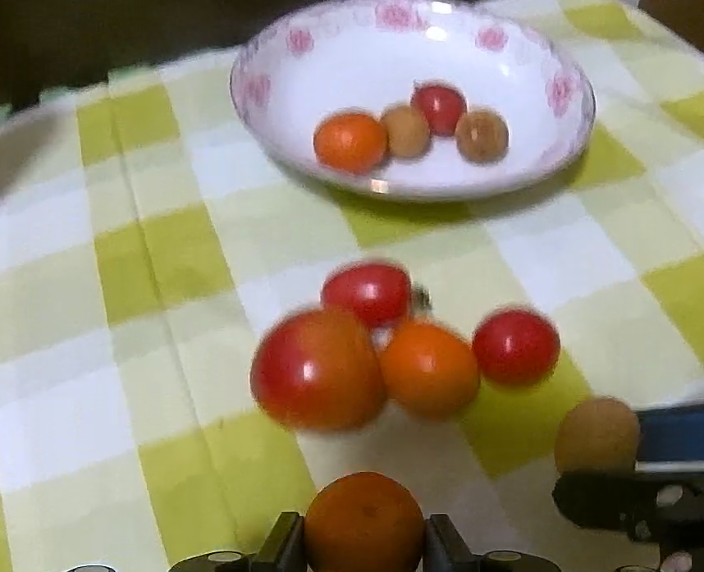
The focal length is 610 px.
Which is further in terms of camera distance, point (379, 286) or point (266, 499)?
point (379, 286)

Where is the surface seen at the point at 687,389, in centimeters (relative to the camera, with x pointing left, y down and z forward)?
(-13.8, 3.8, 22.3)

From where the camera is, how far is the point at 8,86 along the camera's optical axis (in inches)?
13.14

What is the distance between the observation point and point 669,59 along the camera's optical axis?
367mm

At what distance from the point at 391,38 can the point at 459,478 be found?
266mm

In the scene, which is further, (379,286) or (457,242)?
(457,242)

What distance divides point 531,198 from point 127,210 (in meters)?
0.193

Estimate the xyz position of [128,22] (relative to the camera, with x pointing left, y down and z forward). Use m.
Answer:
(0.136, -0.167, 0.338)

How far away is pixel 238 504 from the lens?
0.191 m

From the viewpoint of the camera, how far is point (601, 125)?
328 mm

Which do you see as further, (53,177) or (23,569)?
(53,177)

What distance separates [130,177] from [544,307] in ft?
0.681

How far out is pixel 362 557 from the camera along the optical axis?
12.9 cm

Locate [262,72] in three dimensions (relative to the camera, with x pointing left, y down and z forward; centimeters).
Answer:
(4.7, -11.5, 31.2)

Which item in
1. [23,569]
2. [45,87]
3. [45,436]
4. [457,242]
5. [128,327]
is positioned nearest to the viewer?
[23,569]

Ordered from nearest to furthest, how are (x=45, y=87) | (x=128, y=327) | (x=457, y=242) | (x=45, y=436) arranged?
(x=45, y=436), (x=128, y=327), (x=457, y=242), (x=45, y=87)

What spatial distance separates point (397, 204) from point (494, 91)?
0.106m

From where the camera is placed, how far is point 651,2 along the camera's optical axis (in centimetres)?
86.3

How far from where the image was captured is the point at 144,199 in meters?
0.285

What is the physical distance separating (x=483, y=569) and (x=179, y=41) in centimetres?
35.8

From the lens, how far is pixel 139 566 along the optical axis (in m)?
0.175

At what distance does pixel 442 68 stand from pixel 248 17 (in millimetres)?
128

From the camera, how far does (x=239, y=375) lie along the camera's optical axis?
22.4 centimetres
